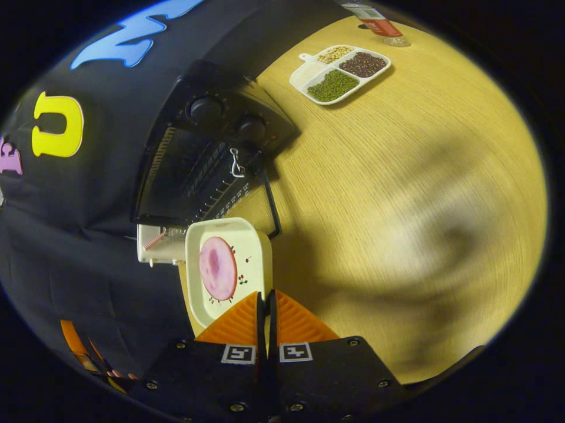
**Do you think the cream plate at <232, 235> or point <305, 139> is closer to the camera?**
The cream plate at <232, 235>.

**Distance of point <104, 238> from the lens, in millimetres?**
598 mm.

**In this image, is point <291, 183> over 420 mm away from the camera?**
Nope.

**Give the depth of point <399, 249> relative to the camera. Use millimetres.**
155 mm.

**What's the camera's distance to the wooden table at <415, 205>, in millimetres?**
150 mm.

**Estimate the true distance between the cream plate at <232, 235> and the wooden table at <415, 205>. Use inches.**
7.1 in.

